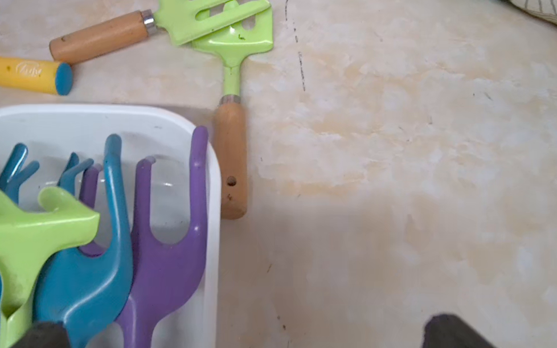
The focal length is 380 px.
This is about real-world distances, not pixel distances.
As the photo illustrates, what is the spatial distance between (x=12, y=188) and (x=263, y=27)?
0.744ft

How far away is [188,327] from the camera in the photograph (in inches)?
9.02

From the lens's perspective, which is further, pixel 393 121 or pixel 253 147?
pixel 393 121

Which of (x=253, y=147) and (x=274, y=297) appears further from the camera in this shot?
(x=253, y=147)

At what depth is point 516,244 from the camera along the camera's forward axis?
280mm

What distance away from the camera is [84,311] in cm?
18.5

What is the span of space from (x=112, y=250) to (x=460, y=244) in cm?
22.2

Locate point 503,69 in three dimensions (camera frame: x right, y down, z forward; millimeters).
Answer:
(200, -90, 358)

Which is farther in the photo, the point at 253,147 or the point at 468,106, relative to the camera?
the point at 468,106

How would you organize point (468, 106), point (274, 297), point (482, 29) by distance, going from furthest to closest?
1. point (482, 29)
2. point (468, 106)
3. point (274, 297)

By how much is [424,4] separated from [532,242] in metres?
0.231

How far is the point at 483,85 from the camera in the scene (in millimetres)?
346

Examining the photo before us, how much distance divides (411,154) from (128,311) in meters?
0.223

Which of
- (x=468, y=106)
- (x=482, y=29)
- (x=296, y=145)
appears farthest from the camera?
(x=482, y=29)

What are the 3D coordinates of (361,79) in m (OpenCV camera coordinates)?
(0.071, -0.078, 0.336)

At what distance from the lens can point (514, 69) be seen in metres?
0.359

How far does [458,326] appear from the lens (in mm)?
95

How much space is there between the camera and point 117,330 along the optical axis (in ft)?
0.728

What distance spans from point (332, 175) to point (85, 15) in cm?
27.3

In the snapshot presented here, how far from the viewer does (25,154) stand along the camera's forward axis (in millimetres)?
214

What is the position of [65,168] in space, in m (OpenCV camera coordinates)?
(-0.138, -0.004, 0.236)

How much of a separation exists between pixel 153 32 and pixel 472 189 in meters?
0.280

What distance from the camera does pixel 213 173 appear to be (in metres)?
0.205
